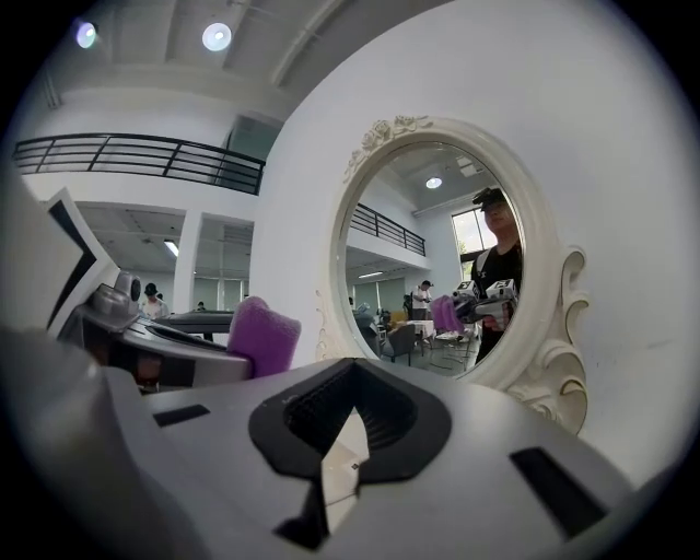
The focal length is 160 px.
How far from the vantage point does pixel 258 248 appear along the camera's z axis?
161.1 cm

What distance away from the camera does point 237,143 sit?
8.443ft

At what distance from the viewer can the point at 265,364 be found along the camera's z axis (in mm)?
119

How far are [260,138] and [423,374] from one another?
4.90 m

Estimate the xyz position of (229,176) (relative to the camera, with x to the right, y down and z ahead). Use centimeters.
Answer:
(-216.2, -177.2, 218.9)

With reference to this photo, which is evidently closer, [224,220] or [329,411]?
[329,411]

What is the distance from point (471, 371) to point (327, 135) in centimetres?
97.2

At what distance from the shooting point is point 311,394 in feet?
0.20

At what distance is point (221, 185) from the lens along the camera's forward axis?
203.5 cm

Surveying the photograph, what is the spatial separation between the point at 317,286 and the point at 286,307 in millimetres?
370

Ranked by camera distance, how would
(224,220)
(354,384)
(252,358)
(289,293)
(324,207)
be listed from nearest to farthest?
(354,384) → (252,358) → (324,207) → (289,293) → (224,220)

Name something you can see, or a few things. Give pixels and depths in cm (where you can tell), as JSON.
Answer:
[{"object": "mirror", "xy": [428, 263]}, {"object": "cloth", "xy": [263, 334], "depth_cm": 12.9}]

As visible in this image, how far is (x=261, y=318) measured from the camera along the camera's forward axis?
0.14 m

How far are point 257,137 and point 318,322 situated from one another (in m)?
4.68

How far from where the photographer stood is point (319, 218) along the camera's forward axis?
0.59 metres

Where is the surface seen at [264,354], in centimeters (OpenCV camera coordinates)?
(-7.6, 6.4, 12.2)

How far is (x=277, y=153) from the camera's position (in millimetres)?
1642

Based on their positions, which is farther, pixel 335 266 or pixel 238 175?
pixel 238 175
